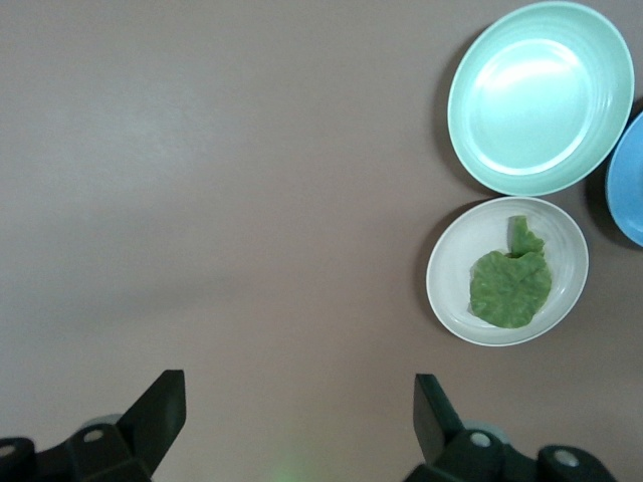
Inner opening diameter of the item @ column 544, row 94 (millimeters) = 187 millimeters
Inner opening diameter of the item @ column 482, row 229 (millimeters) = 189 millimeters
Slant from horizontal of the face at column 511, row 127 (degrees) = 1 deg
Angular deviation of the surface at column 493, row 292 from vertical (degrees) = 82 deg
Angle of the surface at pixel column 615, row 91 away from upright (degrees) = 49 deg
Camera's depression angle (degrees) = 73 deg
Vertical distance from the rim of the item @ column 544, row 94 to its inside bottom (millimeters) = 21 millimeters
